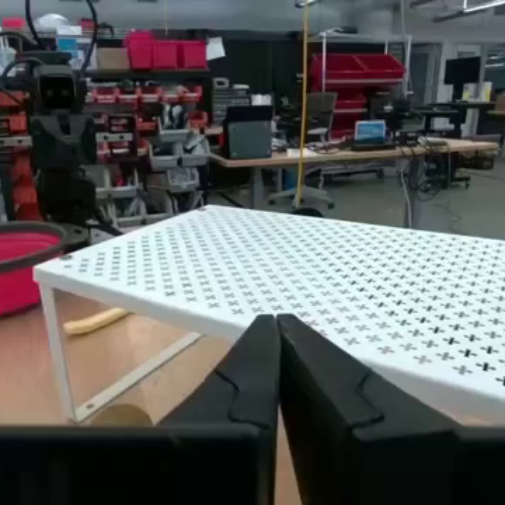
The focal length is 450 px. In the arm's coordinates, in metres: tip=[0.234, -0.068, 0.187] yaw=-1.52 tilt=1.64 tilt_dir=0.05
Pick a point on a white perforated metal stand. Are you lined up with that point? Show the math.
White perforated metal stand: pixel (438, 303)
Where the gripper would land, going straight down: below the picture
Error right in the picture ≈ 0.104 m
Error up in the picture ≈ 0.133 m
Picture right, in the arm's axes = (cos(yaw), sin(yaw)) = (cos(-1.52), sin(-1.52)) = (0.051, -0.999)
Picture up, in the arm's axes = (-sin(yaw), cos(yaw)) = (0.999, 0.051)
Move = error right · picture right + error up · picture up = 0.104 · (0.051, -0.999) + 0.133 · (0.999, 0.051) = (0.138, -0.097) m
Target = tip + move = (0.234, -0.068) + (0.138, -0.097) = (0.372, -0.165) m
Distance to move = √(0.138² + (-0.097)²) = 0.169 m
Lined up (within 0.02 m)? 0.169 ≥ 0.02, so no
